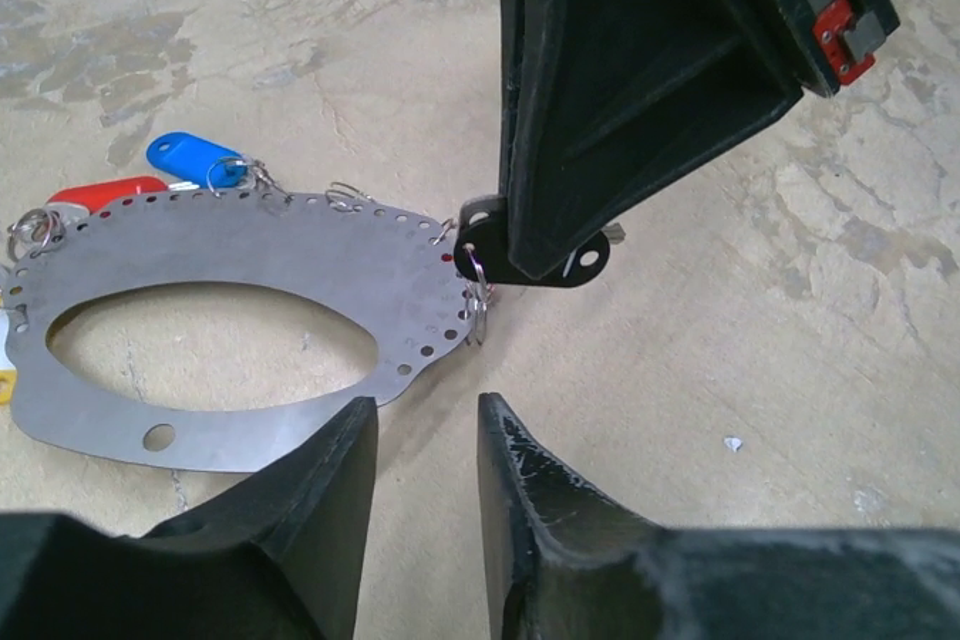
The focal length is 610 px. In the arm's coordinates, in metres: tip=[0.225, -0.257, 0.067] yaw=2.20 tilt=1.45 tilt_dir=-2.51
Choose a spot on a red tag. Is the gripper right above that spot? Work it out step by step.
Red tag: at (104, 194)
Where the gripper would land: (430, 485)
Error right in the picture ≈ -0.135 m
Error up in the picture ≈ 0.113 m
Picture right, in the arm's axes = (cos(yaw), sin(yaw)) = (cos(2.20), sin(2.20)) = (-0.589, 0.808)
Picture up, in the arm's axes = (-sin(yaw), cos(yaw)) = (-0.808, -0.589)
Move = error right × picture right + error up × picture up = -0.135 × (-0.589, 0.808) + 0.113 × (-0.808, -0.589) = (-0.012, -0.176) m
Target = tip + move = (0.225, -0.257) + (-0.012, -0.176) = (0.213, -0.433) m
Distance to move = √((-0.012)² + (-0.176)²) = 0.176 m
Lined up (within 0.02 m)? 0.176 ≥ 0.02, so no
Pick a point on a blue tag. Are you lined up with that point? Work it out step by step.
Blue tag: at (188, 157)
Where the gripper would land: (430, 485)
Error right in the picture ≈ -0.105 m
Error up in the picture ≈ 0.131 m
Picture right, in the arm's axes = (cos(yaw), sin(yaw)) = (cos(2.20), sin(2.20)) = (-0.589, 0.808)
Picture up, in the arm's axes = (-sin(yaw), cos(yaw)) = (-0.808, -0.589)
Move = error right × picture right + error up × picture up = -0.105 × (-0.589, 0.808) + 0.131 × (-0.808, -0.589) = (-0.044, -0.162) m
Target = tip + move = (0.225, -0.257) + (-0.044, -0.162) = (0.181, -0.419) m
Distance to move = √((-0.044)² + (-0.162)²) = 0.168 m
Lined up (within 0.02 m)? 0.168 ≥ 0.02, so no
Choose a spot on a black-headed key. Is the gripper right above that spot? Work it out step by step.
Black-headed key: at (492, 253)
Where the gripper would land: (430, 485)
Error right in the picture ≈ 0.016 m
Error up in the picture ≈ 0.046 m
Picture right, in the arm's axes = (cos(yaw), sin(yaw)) = (cos(2.20), sin(2.20)) = (-0.589, 0.808)
Picture up, in the arm's axes = (-sin(yaw), cos(yaw)) = (-0.808, -0.589)
Move = error right × picture right + error up × picture up = 0.016 × (-0.589, 0.808) + 0.046 × (-0.808, -0.589) = (-0.047, -0.014) m
Target = tip + move = (0.225, -0.257) + (-0.047, -0.014) = (0.178, -0.271) m
Distance to move = √((-0.047)² + (-0.014)²) = 0.049 m
Lined up (within 0.02 m)? 0.049 ≥ 0.02, so no
